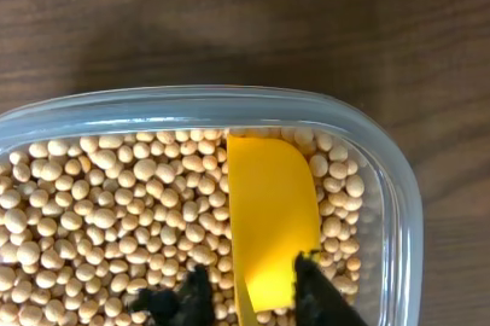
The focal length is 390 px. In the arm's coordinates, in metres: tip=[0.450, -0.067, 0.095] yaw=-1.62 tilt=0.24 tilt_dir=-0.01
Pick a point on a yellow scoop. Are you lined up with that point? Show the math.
Yellow scoop: at (274, 209)
Spot straight below the gripper: (241, 243)
Error right in the image ~ 0.011 m
Error up in the image ~ 0.012 m
Image right, in the arm's axes = (cos(yaw), sin(yaw)) = (cos(-1.62), sin(-1.62)) = (-0.049, -0.999)
Image up, in the arm's axes = (-sin(yaw), cos(yaw)) = (0.999, -0.049)
Move = error right * image right + error up * image up = 0.011 * (-0.049, -0.999) + 0.012 * (0.999, -0.049) = (0.011, -0.012) m
New position = tip + move = (0.450, -0.067) + (0.011, -0.012) = (0.461, -0.079) m
Length of the move = sqrt(0.011**2 + (-0.012)**2) = 0.016 m
Lined up (within 0.02 m)? 0.016 < 0.02, so yes
